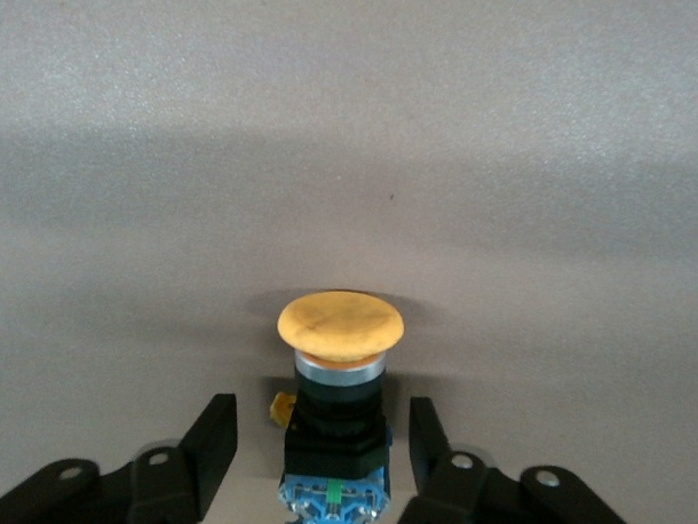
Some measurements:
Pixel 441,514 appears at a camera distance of 3.4 inches.
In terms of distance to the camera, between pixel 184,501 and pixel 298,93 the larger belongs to pixel 298,93.
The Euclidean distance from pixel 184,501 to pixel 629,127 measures 6.2 inches.
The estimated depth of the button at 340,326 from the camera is 5.1 inches.
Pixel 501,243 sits 5.8 inches from the camera.
